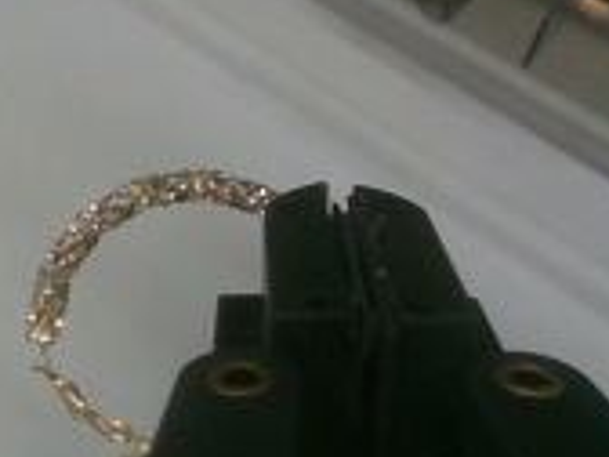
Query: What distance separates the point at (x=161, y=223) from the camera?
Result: It's 206mm away.
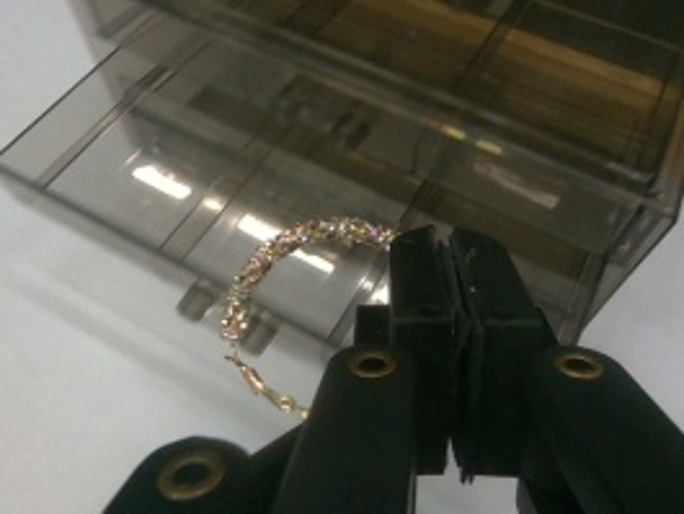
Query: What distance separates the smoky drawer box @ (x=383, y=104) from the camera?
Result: It's 182mm away.
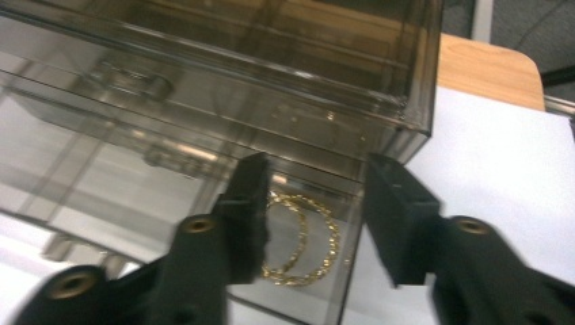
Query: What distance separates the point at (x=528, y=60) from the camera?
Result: It's 285mm away.
